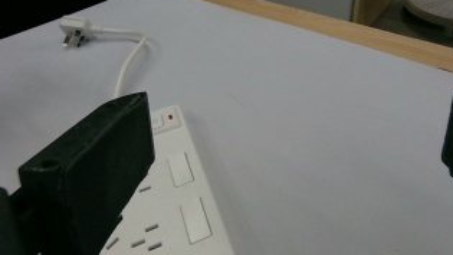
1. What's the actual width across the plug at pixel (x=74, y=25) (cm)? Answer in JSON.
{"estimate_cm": 3.9}
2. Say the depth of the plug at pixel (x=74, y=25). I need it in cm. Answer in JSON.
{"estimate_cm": 42.0}
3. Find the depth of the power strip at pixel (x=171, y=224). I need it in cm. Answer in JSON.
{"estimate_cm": 19.4}
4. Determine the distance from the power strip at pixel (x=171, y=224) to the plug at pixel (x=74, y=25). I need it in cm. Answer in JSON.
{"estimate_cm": 34.6}
